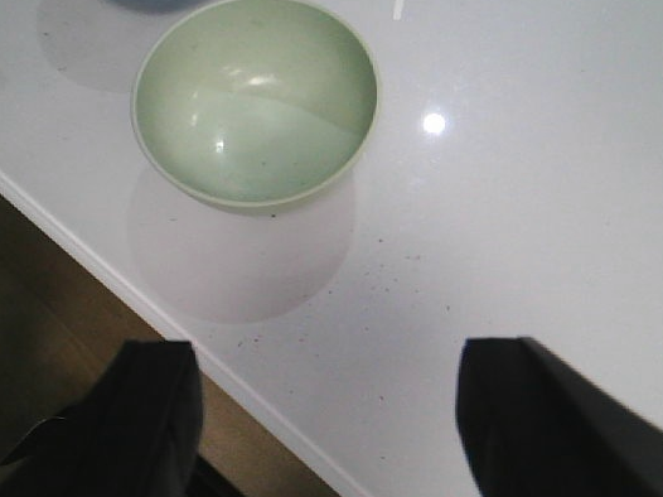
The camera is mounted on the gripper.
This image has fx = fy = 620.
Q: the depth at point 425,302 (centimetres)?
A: Somewhere near 35.3 cm.
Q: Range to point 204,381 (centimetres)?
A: About 33.4 cm from the camera.
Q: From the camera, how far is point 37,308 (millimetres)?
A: Around 1098 mm.
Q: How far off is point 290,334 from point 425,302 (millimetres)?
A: roughly 78 mm
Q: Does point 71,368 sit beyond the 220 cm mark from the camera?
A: no
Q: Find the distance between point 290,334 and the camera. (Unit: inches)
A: I'd estimate 13.6 in.
